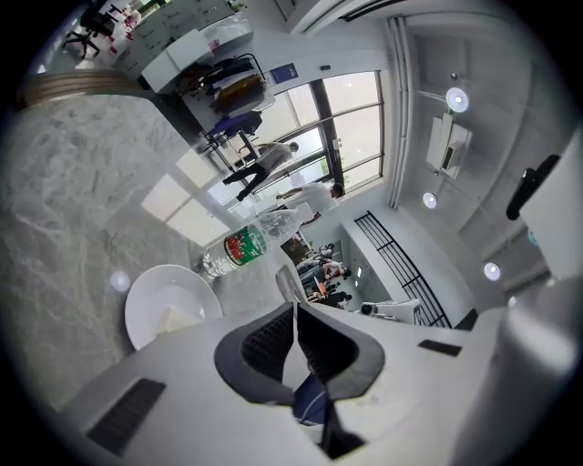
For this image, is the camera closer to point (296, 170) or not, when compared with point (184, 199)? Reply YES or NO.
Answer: NO
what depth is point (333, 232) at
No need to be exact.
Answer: approximately 5.7 m
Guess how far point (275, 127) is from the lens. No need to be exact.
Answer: approximately 2.6 m
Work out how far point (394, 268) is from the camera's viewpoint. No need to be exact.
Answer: approximately 4.0 m
